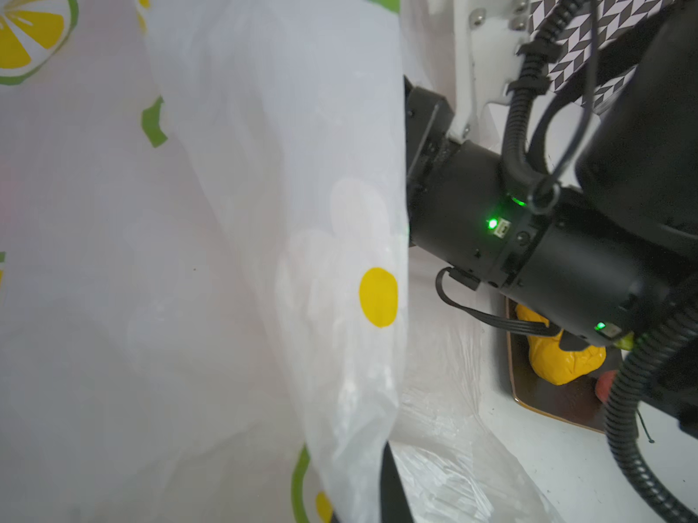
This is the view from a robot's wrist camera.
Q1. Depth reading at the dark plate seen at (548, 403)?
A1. about 0.285m

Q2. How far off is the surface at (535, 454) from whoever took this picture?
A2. about 0.272m

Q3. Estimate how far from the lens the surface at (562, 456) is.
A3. about 0.284m

